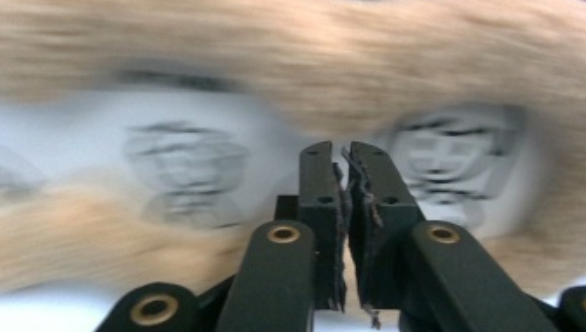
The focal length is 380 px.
Report the depth value at the spot at pixel (32, 226). I need it in m. Leave out the unit.
0.134

Depth check: is the spot at pixel (267, 88) in front of the spot at pixel (433, 296) from the camera's point of view? (Y/N)
N

How far is the spot at pixel (32, 226) to the spot at pixel (267, 88), in m? Leave out the unit.
0.101

